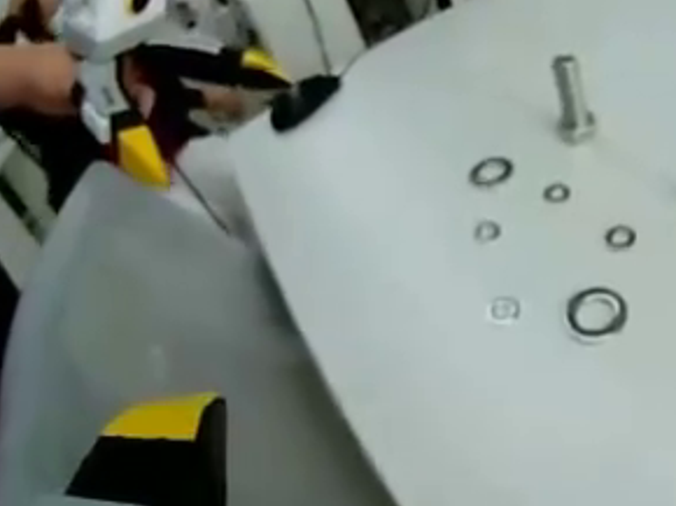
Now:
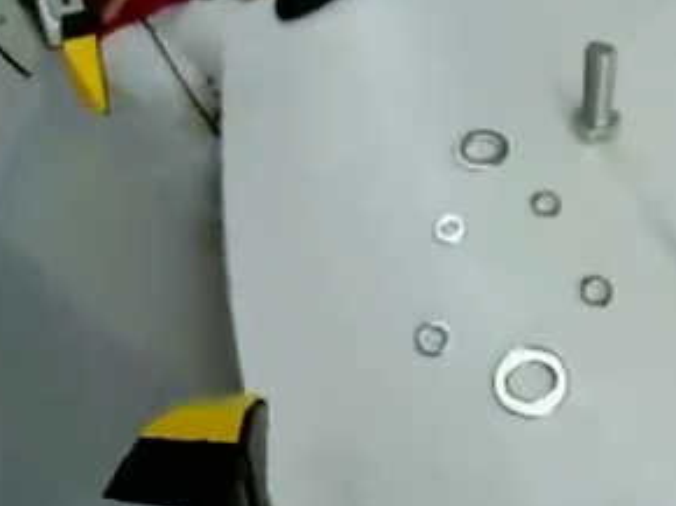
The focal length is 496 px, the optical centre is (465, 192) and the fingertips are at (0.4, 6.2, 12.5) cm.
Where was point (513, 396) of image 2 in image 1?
[584, 329]
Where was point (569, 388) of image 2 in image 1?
[627, 311]
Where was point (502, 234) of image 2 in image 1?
[530, 224]
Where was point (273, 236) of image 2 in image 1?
[334, 285]
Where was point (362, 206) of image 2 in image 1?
[407, 239]
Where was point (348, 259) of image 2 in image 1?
[409, 279]
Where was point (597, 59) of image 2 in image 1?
[564, 68]
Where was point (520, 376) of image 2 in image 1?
[585, 313]
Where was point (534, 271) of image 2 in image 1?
[566, 240]
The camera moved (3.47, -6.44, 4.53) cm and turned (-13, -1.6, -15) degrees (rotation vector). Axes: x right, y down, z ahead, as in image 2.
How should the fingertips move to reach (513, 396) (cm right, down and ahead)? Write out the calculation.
Same point in image 1: (584, 329)
Lens distortion: small
Corrected for the turn = (584, 329) rotated by (13, 1.6, 15) degrees = (569, 241)
Disparity in y = 241 - 396 = -155 px
Pixels from centre = 241 - 192 = 49 px
Depth = (focal length × move down - pixels from centre × move ahead) / disparity = (496 × (-6.44) - 49 × 4.53) / (-155) = (-3194.24 - 221.97) / (-155) = -3416.21 / (-155) = 22.0 cm
Right of the camera ≈ 2.3 cm
Down from the camera ≈ 9.7 cm
From the fingertips = (right, down, depth) - fingertips = (2.3, 9.7, 22.0) - (0.4, 6.2, 12.5) = (1.9, 3.5, 9.5) cm
Between the fingers? no
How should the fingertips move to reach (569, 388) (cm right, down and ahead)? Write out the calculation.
Same point in image 1: (627, 311)
Lens distortion: significant, but it mostly cancels in the depth
Corrected for the turn = (627, 311) rotated by (13, 1.6, 15) degrees = (615, 236)
Disparity in y = 236 - 388 = -152 px
Pixels from centre = 236 - 192 = 44 px
Depth = (focal length × move down - pixels from centre × move ahead) / disparity = (496 × (-6.44) - 44 × 4.53) / (-152) = (-3194.24 - 199.32) / (-152) = -3393.56 / (-152) = 22.3 cm
Right of the camera ≈ 5.1 cm
Down from the camera ≈ 9.5 cm
From the fingertips = (right, down, depth) - fingertips = (5.1, 9.5, 22.3) - (0.4, 6.2, 12.5) = (4.7, 3.3, 9.8) cm
Between the fingers? no
